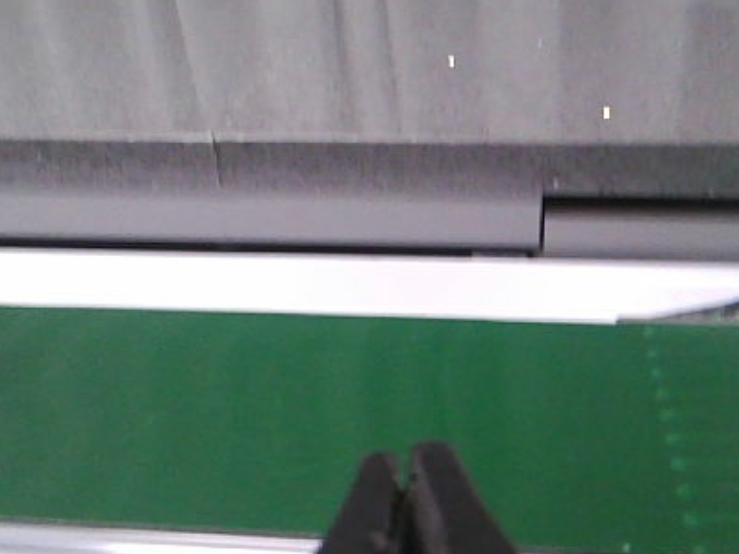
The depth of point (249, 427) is 395 mm.
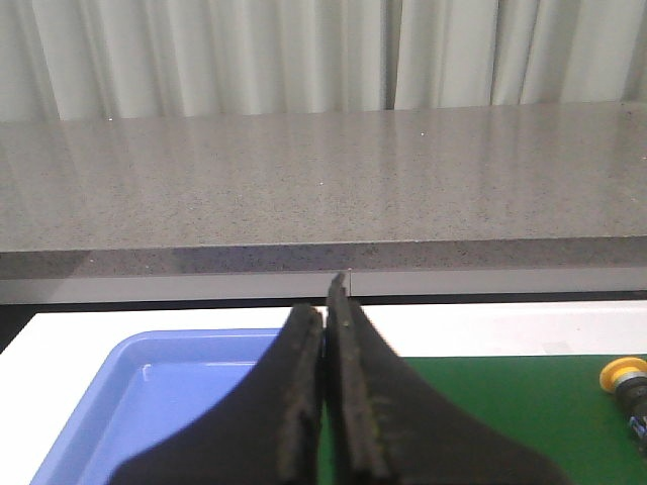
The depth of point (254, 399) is 72 mm.
